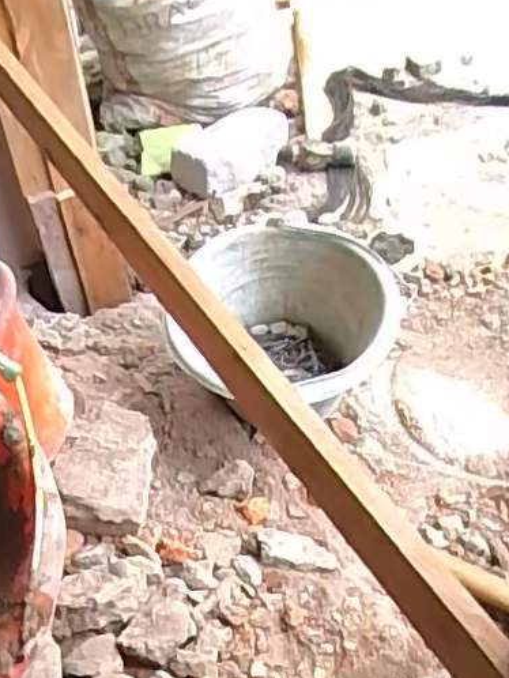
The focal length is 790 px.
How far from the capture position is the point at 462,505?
92.4 cm

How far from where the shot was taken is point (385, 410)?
1.047m

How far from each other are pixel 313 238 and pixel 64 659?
1.859 ft

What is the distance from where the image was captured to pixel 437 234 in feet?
4.420

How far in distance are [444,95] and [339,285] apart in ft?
2.682

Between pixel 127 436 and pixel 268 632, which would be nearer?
pixel 268 632

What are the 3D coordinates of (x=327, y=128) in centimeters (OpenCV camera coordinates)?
(13.9, -39.2, 159.2)

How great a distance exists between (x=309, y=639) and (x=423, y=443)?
1.117 ft

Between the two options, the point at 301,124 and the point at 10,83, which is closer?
the point at 10,83

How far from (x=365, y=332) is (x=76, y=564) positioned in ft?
1.522

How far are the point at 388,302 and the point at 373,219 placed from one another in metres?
0.503

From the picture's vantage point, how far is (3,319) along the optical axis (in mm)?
737

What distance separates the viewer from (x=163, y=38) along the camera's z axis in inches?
56.33

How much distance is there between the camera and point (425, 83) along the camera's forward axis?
5.576 feet

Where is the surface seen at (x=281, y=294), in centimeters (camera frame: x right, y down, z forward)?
(3.5, -5.4, 105.4)

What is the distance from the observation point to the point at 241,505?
0.877 metres

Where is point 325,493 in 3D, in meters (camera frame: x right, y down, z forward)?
(0.043, 0.093, 0.461)

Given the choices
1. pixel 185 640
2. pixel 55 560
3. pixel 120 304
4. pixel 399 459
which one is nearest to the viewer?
pixel 55 560

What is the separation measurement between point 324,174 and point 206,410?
0.628 metres

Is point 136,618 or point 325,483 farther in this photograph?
point 136,618

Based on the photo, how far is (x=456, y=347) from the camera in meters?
1.141

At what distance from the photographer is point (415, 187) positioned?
1.433m

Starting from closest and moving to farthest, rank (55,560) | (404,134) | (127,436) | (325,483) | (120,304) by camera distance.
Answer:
(325,483), (55,560), (127,436), (120,304), (404,134)
